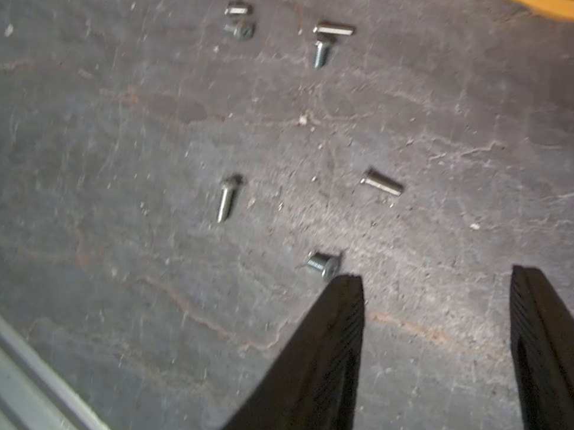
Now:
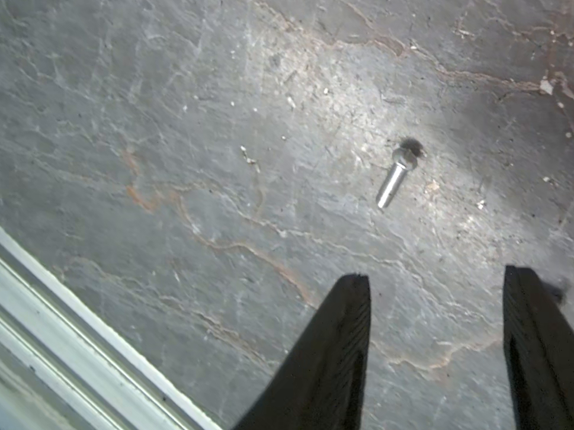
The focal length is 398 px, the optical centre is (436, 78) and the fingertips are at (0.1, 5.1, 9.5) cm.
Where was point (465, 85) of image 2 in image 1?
[261, 130]
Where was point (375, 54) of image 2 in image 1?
[211, 124]
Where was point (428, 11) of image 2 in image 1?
[235, 92]
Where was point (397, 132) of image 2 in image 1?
[227, 170]
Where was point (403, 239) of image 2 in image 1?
[238, 245]
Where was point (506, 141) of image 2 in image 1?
[287, 160]
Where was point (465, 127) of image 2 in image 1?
[263, 156]
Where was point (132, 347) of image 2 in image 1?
[71, 389]
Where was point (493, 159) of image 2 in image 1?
[282, 173]
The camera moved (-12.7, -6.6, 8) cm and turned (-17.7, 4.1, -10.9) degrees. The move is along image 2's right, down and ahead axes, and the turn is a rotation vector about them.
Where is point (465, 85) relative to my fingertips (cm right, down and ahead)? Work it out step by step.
Match in image 1: (261, 130)
Lens distortion: small
With the camera's turn undone = (261, 130) rotated by (17.7, -4.1, 10.9) degrees = (227, -33)
Parallax in x = 227 − 465 = -238 px
Pixels from centre = 227 − 436 = -209 px
Depth = (focal length × move right − pixels from centre × move ahead) / parallax = (398 × (-12.7) − (-209) × 8) / (-238) = (-5054.6 − (-1672)) / (-238) = -3382.6 / (-238) = 14.2 cm
Right of the camera = (x − centre x) × depth / focal length = (465 − 436) × 14.2 / 398 = 1.0 cm
Down from the camera = (y − centre y) × depth / focal length = (85 − 78) × 14.2 / 398 = 0.2 cm
From the fingertips = (right, down, depth) − fingertips = (1.0, 0.2, 14.2) − (0.1, 5.1, 9.5) = (0.9, -4.9, 4.7) cm
Is that point where the fingertips would close? no
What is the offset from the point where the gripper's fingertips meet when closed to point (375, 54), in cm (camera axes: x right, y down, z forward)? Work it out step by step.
Match in image 1: (211, 124)
Lens distortion: small
With the camera's turn undone = (211, 124) rotated by (17.7, -4.1, 10.9) degrees = (171, -50)
Parallax in x = 171 − 375 = -204 px
Pixels from centre = 171 − 436 = -265 px
Depth = (focal length × move right − pixels from centre × move ahead) / parallax = (398 × (-12.7) − (-265) × 8) / (-204) = (-5054.6 − (-2120)) / (-204) = -2934.6 / (-204) = 14.4 cm
Right of the camera = (x − centre x) × depth / focal length = (375 − 436) × 14.4 / 398 = -2.2 cm
Down from the camera = (y − centre y) × depth / focal length = (54 − 78) × 14.4 / 398 = -0.9 cm
From the fingertips = (right, down, depth) − fingertips = (-2.2, -0.9, 14.4) − (0.1, 5.1, 9.5) = (-2.3, -6.0, 4.9) cm
Is that point where the fingertips would close? no
